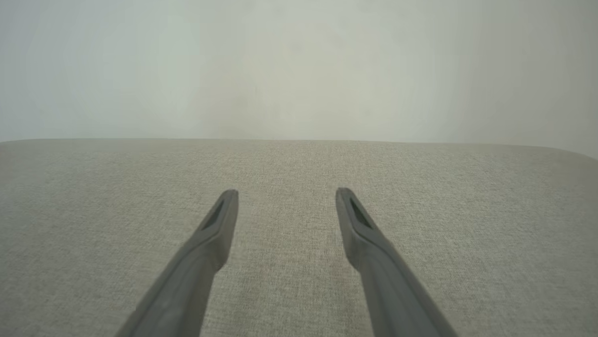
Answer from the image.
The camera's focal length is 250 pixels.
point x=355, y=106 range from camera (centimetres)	50
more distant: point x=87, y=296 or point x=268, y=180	point x=268, y=180
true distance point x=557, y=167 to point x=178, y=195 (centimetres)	43
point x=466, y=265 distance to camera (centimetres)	15
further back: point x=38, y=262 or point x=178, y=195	point x=178, y=195
